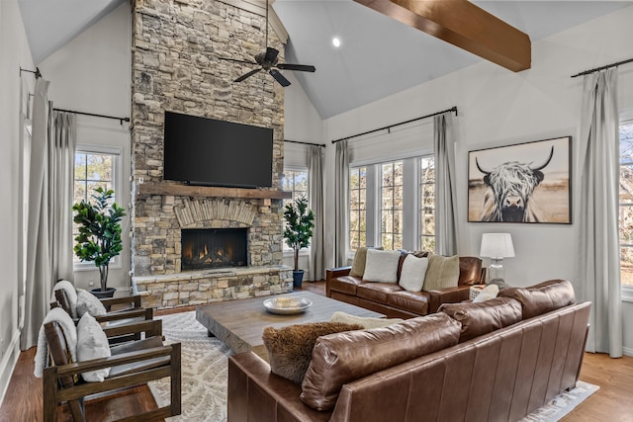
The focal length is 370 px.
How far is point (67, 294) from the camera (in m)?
2.988
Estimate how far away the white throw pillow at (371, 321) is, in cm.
198.4
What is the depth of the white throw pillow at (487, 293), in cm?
277.3
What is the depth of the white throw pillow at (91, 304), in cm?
308.2
